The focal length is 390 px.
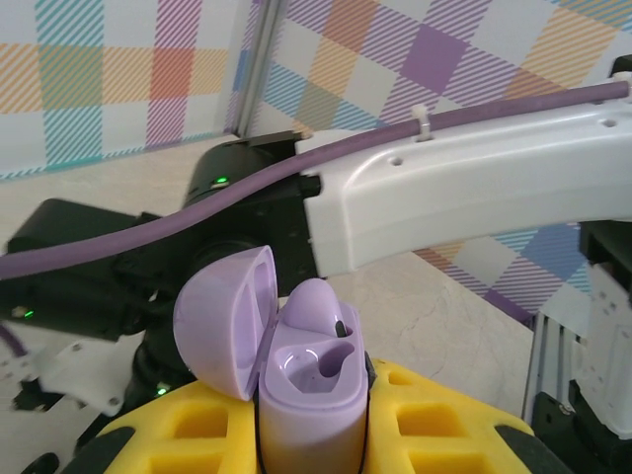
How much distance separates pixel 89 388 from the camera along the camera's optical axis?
24.7 cm

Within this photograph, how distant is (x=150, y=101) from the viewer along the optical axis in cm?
67.4

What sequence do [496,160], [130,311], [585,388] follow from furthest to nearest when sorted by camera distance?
[585,388] → [130,311] → [496,160]

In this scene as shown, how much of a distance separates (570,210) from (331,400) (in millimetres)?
171

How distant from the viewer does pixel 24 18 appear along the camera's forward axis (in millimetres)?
460

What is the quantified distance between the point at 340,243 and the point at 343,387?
10.9 cm

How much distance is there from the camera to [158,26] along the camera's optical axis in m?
0.608

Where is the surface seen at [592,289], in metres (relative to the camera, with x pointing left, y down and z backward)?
(-0.207, 0.038, -0.281)

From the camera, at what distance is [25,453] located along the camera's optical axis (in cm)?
29.7

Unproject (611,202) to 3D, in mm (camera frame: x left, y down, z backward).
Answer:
(-140, -16, -179)

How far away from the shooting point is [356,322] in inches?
3.60

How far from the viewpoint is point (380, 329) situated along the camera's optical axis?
21.11 inches

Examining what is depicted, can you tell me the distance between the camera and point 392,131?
176mm

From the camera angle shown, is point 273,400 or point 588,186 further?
point 588,186

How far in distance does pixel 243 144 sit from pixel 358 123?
24.33 inches

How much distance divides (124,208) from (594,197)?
54.5 cm

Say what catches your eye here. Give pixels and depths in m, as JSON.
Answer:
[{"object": "pale lilac charging case", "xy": [307, 394], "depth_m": 0.066}]

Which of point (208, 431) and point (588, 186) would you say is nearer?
point (208, 431)
